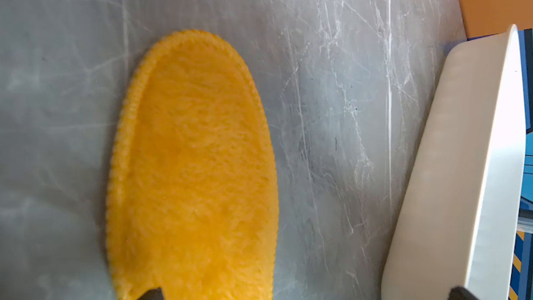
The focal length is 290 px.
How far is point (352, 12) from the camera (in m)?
0.215
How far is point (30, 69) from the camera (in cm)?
8.9
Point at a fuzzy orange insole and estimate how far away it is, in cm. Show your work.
Position in the image: (193, 211)
Edges: (106, 221), (277, 216)
Apparent span = √((277 − 106)² + (221 − 216)²) = 171 px
Physical span ≈ 7.7 cm
Depth = focal length × physical span ÷ apparent span = 290 × 7.7 ÷ 171 = 13.1 cm
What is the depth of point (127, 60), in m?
0.108
